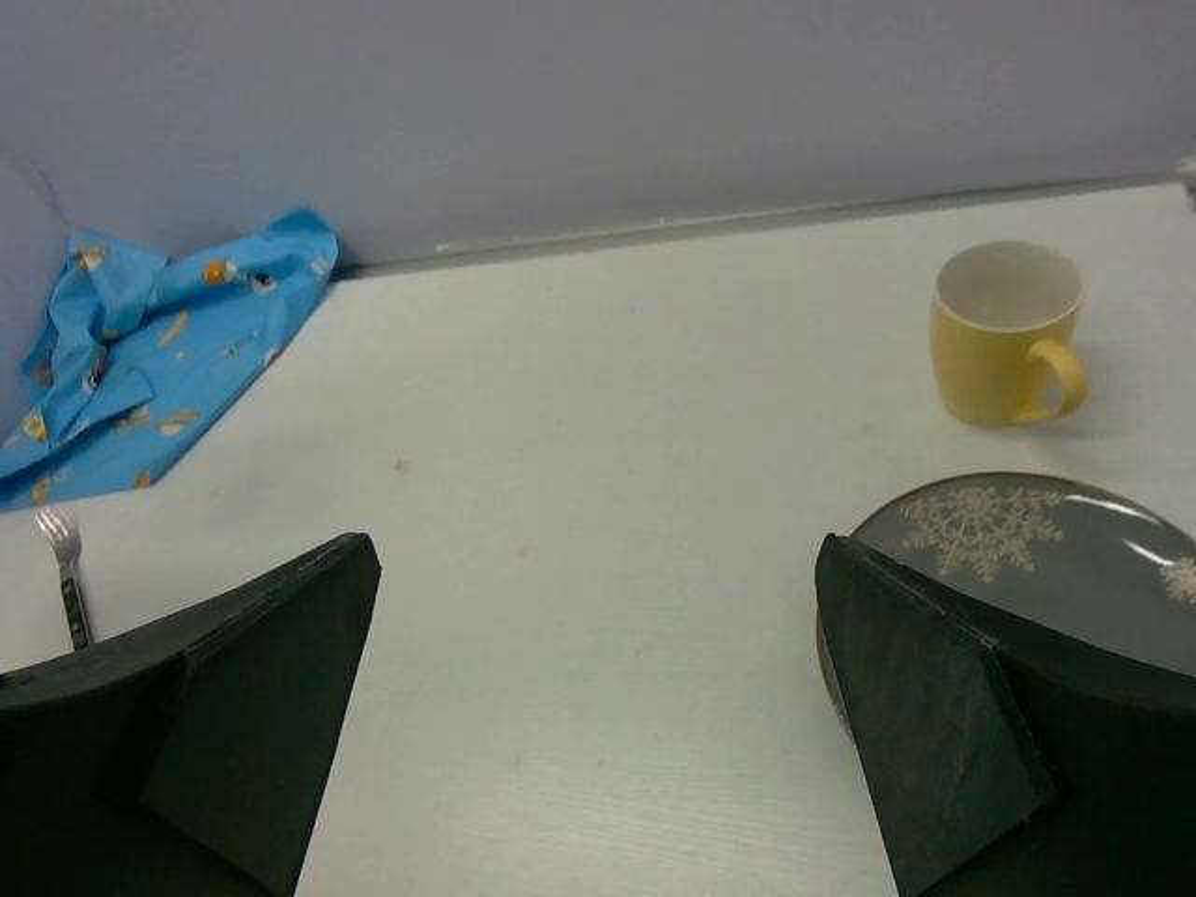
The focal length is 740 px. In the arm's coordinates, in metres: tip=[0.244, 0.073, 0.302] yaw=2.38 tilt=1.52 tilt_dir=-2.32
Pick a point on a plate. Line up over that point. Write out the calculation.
Plate: pixel (1047, 561)
Going straight down, the gripper lands at: (760, 834)
Offset right in the image ≈ 0.181 m
Offset up in the image ≈ 0.131 m
Image right, in the arm's axes = (cos(yaw), sin(yaw)) = (cos(2.38), sin(2.38)) = (-0.724, 0.690)
Image up, in the arm's axes = (-sin(yaw), cos(yaw)) = (-0.690, -0.724)
Move = offset right · image right + offset up · image up = 0.181 · (-0.724, 0.690) + 0.131 · (-0.690, -0.724) = (-0.221, 0.030) m
Target = tip + move = (0.244, 0.073) + (-0.221, 0.030) = (0.023, 0.103) m
Length of the move = √((-0.221)² + 0.030²) = 0.223 m
Lined up already (within 0.02 m)? 0.223 ≥ 0.02, so no
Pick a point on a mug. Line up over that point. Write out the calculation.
Mug: pixel (1006, 331)
Going straight down, the gripper lands at: (760, 834)
Offset right in the image ≈ 0.177 m
Offset up in the image ≈ 0.227 m
Image right, in the arm's axes = (cos(yaw), sin(yaw)) = (cos(2.38), sin(2.38)) = (-0.724, 0.690)
Image up, in the arm's axes = (-sin(yaw), cos(yaw)) = (-0.690, -0.724)
Move = offset right · image right + offset up · image up = 0.177 · (-0.724, 0.690) + 0.227 · (-0.690, -0.724) = (-0.285, -0.042) m
Target = tip + move = (0.244, 0.073) + (-0.285, -0.042) = (-0.041, 0.031) m
Length of the move = √((-0.285)² + (-0.042)²) = 0.288 m
Lined up already (within 0.02 m)? 0.288 ≥ 0.02, so no
